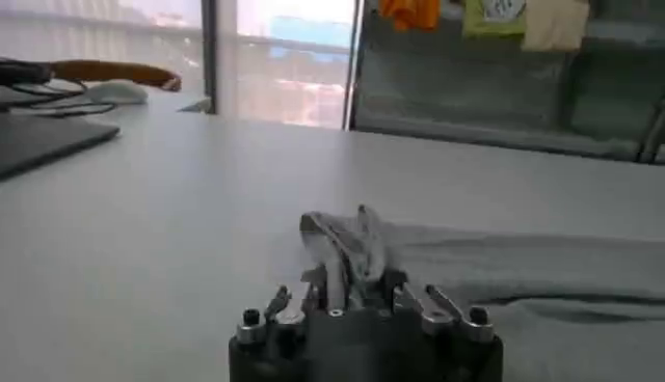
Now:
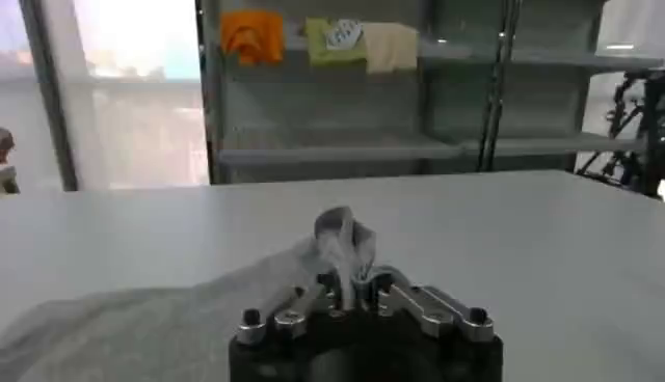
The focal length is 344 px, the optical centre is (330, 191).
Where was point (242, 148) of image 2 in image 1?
[376, 114]
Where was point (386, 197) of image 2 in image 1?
[561, 169]
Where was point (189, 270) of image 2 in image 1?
[404, 190]
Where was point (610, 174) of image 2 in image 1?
out of view
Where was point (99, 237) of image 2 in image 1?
[312, 153]
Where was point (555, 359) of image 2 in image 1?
out of view
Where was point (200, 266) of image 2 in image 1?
[412, 188]
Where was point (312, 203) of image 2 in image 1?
[486, 161]
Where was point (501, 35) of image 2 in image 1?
out of view
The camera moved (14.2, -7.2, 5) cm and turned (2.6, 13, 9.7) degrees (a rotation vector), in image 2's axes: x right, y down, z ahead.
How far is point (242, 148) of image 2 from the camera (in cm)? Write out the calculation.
Match in image 1: (376, 114)
Lens distortion: small
Corrected for the turn = (376, 114) rotated by (-2.6, -13, -9.7) degrees = (286, 130)
Shift in x = 286 − 242 = 44 px
Pixels from centre = 286 − 330 = -44 px
Depth = (focal length × move right − pixels from centre × move ahead) / shift = (344 × 14.2 − (-44) × 5) / 44 = (4884.8 − (-220)) / 44 = 5104.8 / 44 = 116.0 cm
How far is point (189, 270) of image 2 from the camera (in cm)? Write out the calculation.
Match in image 1: (404, 190)
Lens distortion: small
Corrected for the turn = (404, 190) rotated by (-2.6, -13, -9.7) degrees = (325, 200)
Shift in x = 325 − 189 = 136 px
Pixels from centre = 325 − 330 = -5 px
Depth = (focal length × move right − pixels from centre × move ahead) / shift = (344 × 14.2 − (-5) × 5) / 136 = (4884.8 − (-25)) / 136 = 4909.8 / 136 = 36.1 cm
